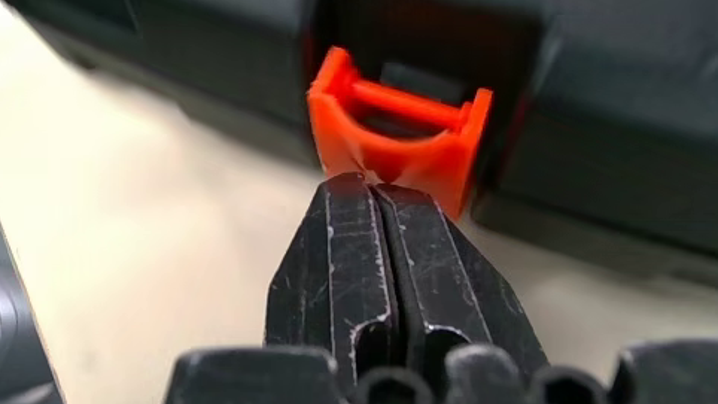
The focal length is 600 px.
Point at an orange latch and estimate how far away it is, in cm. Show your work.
Position in the image: (431, 163)
Edge pixels: (309, 108), (475, 154)
Size in pixels = sqrt((475 - 309)^2 + (154 - 108)^2) = 172 px
Physical size: about 2.7 cm
Depth = focal length * physical size / size in pixels = 600 * 2.7 / 172 = 9.4 cm
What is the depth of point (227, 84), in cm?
12.2
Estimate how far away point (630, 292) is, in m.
0.125
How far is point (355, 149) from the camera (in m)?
0.095
